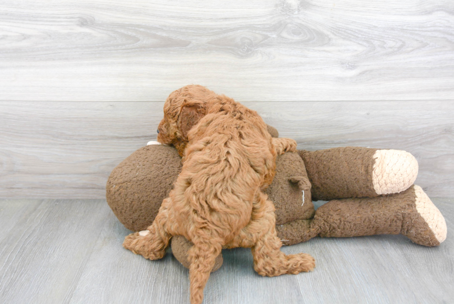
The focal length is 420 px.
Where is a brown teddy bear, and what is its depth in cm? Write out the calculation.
Location: (293, 191)
Opposite edges: (106, 189), (430, 200)
Size in the image = sqrt((430 - 106)^2 + (200 - 189)^2) = 324 px
Actual size: about 47.0 cm
Distance from the camera = focal length * actual size / size in the image = 420 * 47.0 / 324 = 60.9 cm
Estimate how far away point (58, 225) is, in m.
0.677
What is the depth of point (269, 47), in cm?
67.6
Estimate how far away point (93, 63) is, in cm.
68.3
